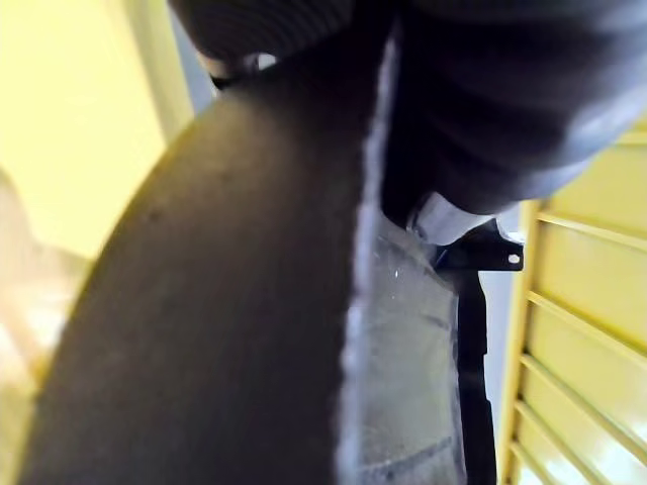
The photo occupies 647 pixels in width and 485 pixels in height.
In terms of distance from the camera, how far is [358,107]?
0.172 ft

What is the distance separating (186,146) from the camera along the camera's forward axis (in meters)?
0.064

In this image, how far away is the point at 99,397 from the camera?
4.9cm

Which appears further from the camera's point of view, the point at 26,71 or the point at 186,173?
the point at 26,71

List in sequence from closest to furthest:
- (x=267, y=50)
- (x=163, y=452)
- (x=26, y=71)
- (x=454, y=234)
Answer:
(x=163, y=452) → (x=267, y=50) → (x=454, y=234) → (x=26, y=71)

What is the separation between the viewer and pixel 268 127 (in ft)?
0.189

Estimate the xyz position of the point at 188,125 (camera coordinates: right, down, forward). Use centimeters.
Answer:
(-3.0, -2.8, 6.6)

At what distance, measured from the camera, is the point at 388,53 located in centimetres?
5.4

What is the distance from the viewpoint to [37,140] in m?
0.169

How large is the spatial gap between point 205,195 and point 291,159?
1.7 centimetres

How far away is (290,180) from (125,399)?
0.140ft

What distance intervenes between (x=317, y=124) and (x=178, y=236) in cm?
3.1

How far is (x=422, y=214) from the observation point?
0.281ft

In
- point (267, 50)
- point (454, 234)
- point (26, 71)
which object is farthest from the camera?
point (26, 71)

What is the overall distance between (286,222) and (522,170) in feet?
0.151

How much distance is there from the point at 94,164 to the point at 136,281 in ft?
0.674

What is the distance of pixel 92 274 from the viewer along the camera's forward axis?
0.200 feet

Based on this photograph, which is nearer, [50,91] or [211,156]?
[211,156]

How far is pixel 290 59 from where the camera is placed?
6.2 cm

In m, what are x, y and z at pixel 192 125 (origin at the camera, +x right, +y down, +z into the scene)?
(-0.029, -0.028, 0.065)

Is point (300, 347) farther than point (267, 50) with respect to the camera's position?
No

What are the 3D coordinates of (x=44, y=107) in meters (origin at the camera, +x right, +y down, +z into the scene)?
(-0.154, -0.083, 0.168)
